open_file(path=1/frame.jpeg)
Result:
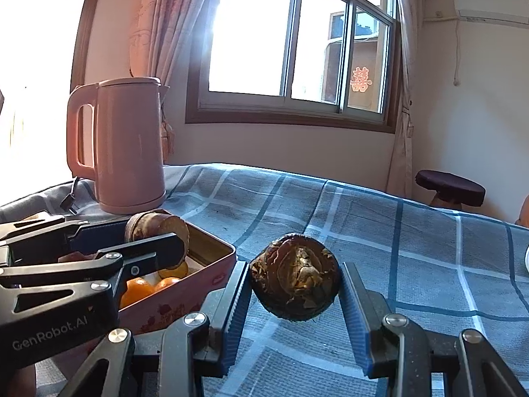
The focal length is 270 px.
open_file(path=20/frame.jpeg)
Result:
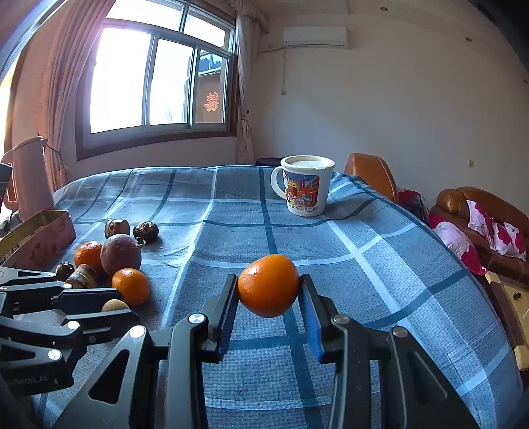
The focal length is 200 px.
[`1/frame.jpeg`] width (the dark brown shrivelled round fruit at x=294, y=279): 4cm
